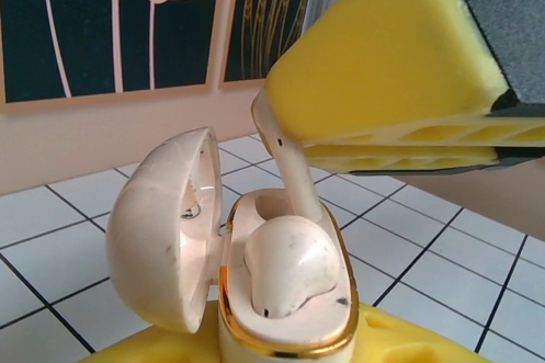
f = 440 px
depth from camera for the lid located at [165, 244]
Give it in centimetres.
It's 5.9 centimetres away.
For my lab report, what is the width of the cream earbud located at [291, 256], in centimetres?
Looks like 1.4 centimetres.
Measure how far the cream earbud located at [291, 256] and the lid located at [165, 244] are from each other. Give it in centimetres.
I'd say 1.9 centimetres.
